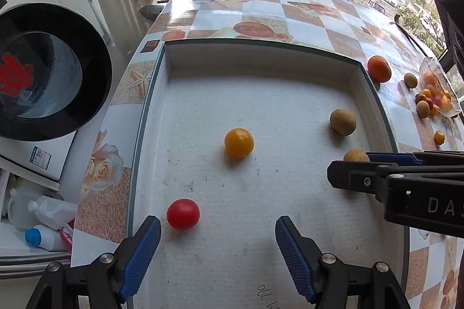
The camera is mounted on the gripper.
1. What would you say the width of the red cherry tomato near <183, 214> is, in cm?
Something like 2.2 cm.
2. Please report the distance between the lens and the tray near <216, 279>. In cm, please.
That's 12.3 cm.
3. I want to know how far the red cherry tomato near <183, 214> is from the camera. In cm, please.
The camera is 12.3 cm from the red cherry tomato near <183, 214>.
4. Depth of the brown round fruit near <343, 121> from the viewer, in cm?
Its depth is about 14.2 cm.
